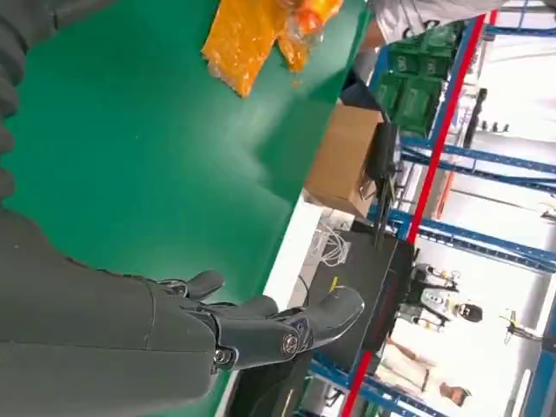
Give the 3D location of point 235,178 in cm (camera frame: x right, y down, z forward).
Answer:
(-6.8, -4.8, 60.6)

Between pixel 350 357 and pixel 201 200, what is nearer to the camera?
pixel 201 200

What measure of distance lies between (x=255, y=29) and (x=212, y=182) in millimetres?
224

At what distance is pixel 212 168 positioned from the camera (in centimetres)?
54.0

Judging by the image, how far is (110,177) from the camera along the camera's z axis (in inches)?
15.09

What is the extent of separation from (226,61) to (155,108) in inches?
5.26

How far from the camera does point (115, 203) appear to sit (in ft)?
1.305

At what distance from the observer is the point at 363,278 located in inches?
38.86

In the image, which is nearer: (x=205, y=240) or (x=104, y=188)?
(x=104, y=188)

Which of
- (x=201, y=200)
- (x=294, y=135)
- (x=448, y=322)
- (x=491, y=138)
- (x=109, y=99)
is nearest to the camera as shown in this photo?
(x=109, y=99)

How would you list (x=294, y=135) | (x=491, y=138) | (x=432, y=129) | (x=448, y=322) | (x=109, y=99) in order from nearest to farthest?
(x=109, y=99) → (x=294, y=135) → (x=432, y=129) → (x=448, y=322) → (x=491, y=138)

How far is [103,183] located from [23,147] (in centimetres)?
8.7

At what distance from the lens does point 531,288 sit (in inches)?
146.16

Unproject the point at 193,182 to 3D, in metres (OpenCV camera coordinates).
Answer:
(-0.115, -0.036, 0.509)

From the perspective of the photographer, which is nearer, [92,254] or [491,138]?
[92,254]

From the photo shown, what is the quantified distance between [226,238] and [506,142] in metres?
5.533

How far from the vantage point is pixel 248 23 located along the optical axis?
1.680 ft

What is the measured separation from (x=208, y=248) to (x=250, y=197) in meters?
0.129

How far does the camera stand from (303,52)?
0.660m

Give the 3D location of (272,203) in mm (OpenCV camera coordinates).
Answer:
(-12, -9, 744)

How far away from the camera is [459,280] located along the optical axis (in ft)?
12.447

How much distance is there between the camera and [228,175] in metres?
0.586

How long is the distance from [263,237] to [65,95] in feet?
1.590
